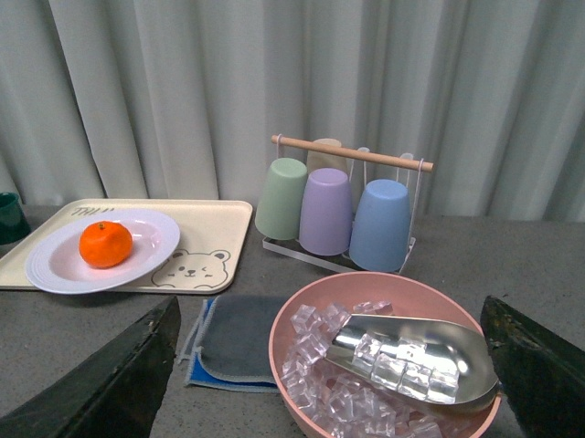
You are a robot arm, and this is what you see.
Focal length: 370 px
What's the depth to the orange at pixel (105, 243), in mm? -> 546
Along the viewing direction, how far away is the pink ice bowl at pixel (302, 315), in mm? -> 378
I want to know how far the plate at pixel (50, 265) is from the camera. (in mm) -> 544
